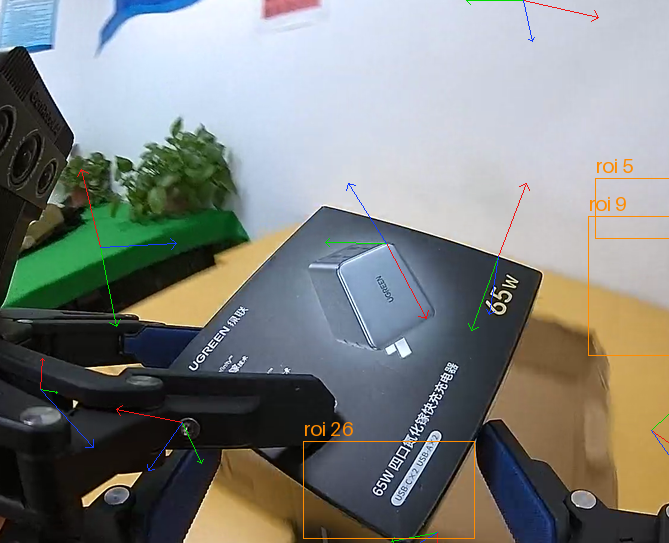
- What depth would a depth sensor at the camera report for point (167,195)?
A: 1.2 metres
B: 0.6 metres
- A
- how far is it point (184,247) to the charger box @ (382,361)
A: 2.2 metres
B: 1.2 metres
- B
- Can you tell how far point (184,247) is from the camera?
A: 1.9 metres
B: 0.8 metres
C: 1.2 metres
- C
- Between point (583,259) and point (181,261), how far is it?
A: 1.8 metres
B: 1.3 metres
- B
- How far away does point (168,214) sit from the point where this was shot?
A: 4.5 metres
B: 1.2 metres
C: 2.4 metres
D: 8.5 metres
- B
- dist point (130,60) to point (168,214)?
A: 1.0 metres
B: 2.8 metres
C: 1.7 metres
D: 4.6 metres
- A
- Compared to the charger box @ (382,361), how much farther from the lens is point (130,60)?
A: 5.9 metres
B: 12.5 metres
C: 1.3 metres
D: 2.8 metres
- C
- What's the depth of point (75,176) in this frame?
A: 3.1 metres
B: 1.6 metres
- B
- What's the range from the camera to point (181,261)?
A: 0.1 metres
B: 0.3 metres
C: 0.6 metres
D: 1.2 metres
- D
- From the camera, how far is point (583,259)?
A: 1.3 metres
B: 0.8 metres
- B
